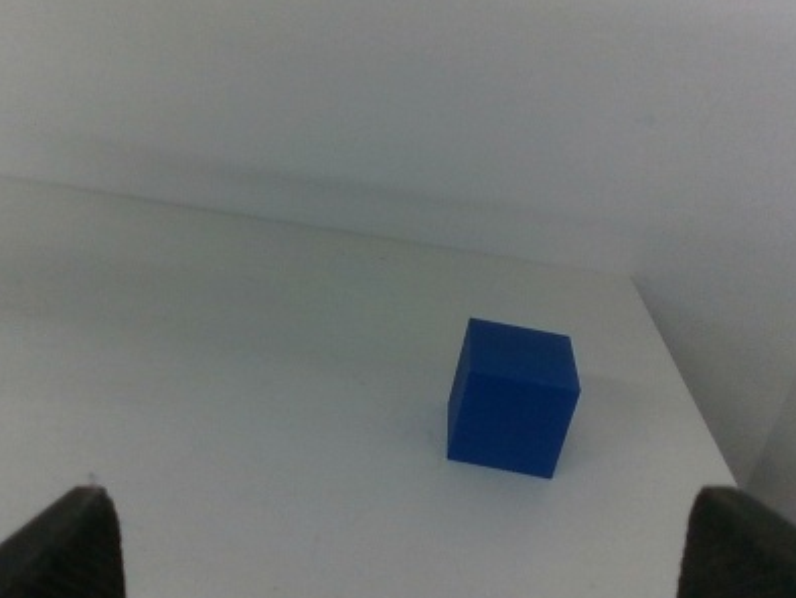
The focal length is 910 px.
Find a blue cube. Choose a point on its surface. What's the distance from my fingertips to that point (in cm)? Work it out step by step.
Where the fingertips would meet: at (405, 554), depth: about 11.9 cm
Blue cube: at (513, 396), depth: about 39.9 cm
Ahead = object depth - fingertip depth = 39.9 - 11.9 = 28.0 cm
Right of the fingertips: about 6.2 cm
Down from the fingertips: about 0.6 cm
Distance = sqrt(ahead^2 + right^2 + down^2) = sqrt(28.0^2 + 6.2^2 + 0.6^2) = 28.7 cm
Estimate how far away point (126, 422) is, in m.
0.42
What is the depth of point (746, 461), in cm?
73.2
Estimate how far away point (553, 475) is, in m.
0.44
